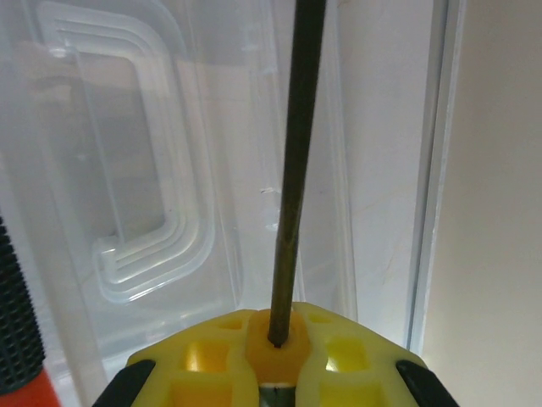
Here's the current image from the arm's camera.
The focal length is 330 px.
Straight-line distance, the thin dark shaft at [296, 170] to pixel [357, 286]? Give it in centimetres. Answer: Approx. 21.5 centimetres
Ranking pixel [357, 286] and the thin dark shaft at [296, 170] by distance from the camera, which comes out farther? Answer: Pixel [357, 286]
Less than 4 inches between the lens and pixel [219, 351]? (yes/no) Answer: Yes
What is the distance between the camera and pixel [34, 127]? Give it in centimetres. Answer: Approx. 15.1 centimetres
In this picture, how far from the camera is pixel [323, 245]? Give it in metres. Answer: Approx. 0.235 metres
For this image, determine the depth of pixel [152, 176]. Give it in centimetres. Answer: Approx. 17.6 centimetres
